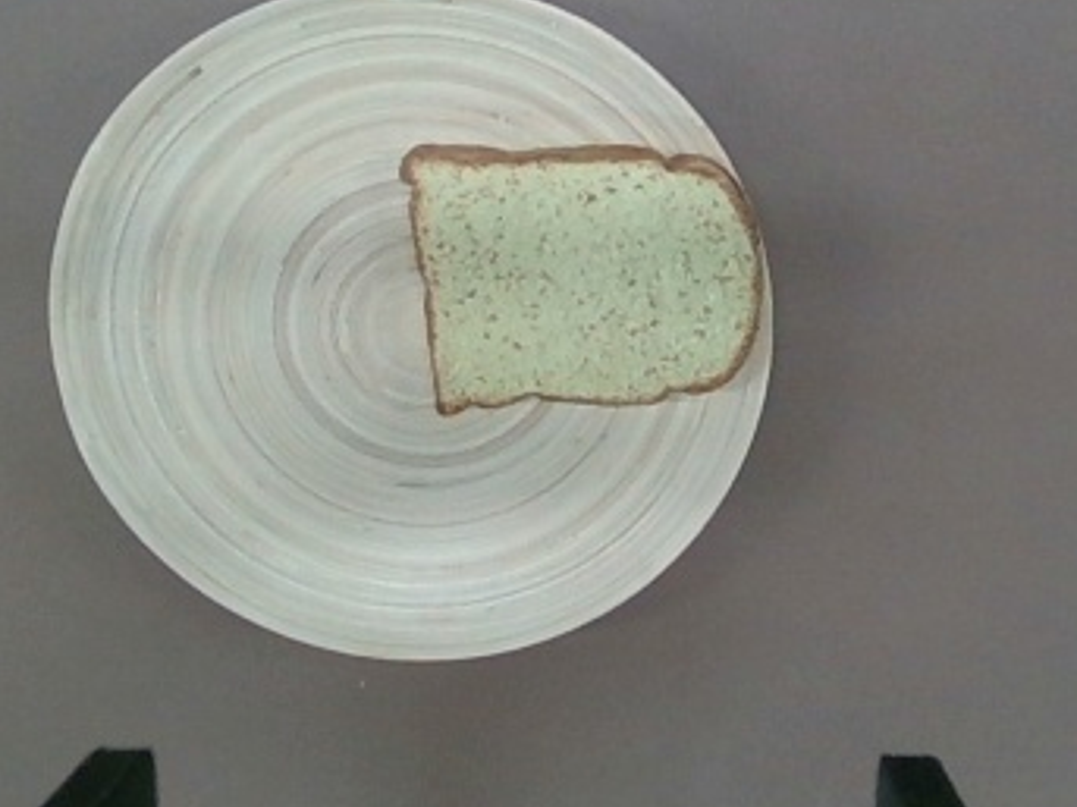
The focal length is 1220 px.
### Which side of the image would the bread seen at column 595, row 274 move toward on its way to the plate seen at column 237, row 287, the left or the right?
Left.

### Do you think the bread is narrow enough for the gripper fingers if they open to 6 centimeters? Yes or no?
No.

